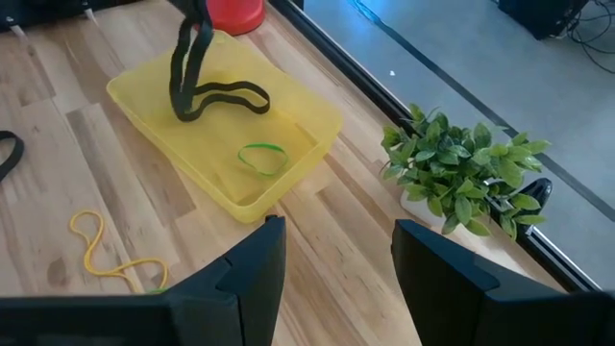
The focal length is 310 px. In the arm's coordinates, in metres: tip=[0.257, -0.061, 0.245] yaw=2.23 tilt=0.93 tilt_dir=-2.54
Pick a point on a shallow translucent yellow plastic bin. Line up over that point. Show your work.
Shallow translucent yellow plastic bin: pixel (202, 143)
Where the gripper would land: (306, 324)
Offset right in the picture ~ -0.147 m
Offset up in the picture ~ 0.223 m
Picture right, in the arm's axes = (cos(yaw), sin(yaw)) = (cos(2.23), sin(2.23)) = (-0.612, 0.790)
Picture up, in the arm's axes = (-sin(yaw), cos(yaw)) = (-0.790, -0.612)
Move = offset right * picture right + offset up * picture up = -0.147 * (-0.612, 0.790) + 0.223 * (-0.790, -0.612) = (-0.086, -0.253) m
Goal = tip + move = (0.257, -0.061) + (-0.086, -0.253) = (0.171, -0.314) m
Length of the move = sqrt((-0.086)**2 + (-0.253)**2) = 0.267 m
Already lined up (within 0.02 m)? 0.267 >= 0.02, so no
